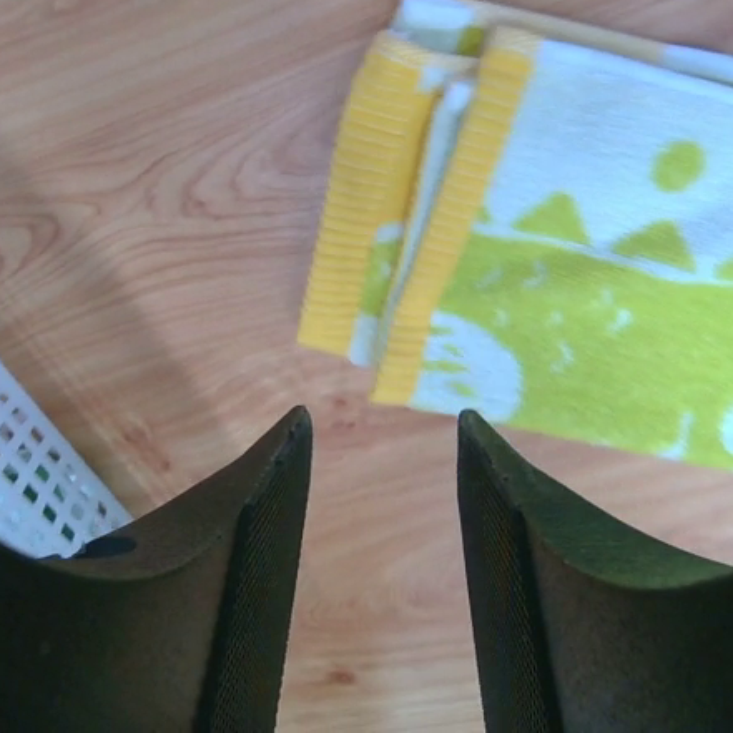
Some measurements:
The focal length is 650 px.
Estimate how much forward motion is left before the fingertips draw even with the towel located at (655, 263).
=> About 6.9 centimeters
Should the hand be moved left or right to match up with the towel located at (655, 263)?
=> Right
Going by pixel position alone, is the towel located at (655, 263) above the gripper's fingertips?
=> Yes
